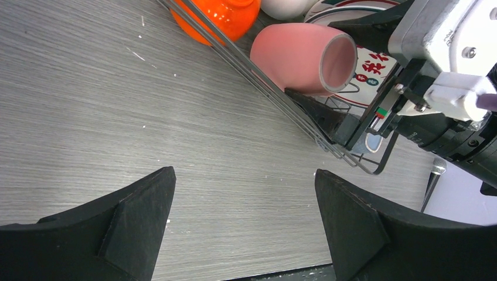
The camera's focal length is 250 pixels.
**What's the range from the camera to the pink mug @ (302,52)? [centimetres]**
About 25.0 cm from the camera.

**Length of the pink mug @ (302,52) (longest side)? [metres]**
0.120 m end to end.

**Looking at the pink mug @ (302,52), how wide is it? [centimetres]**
About 6.8 cm.

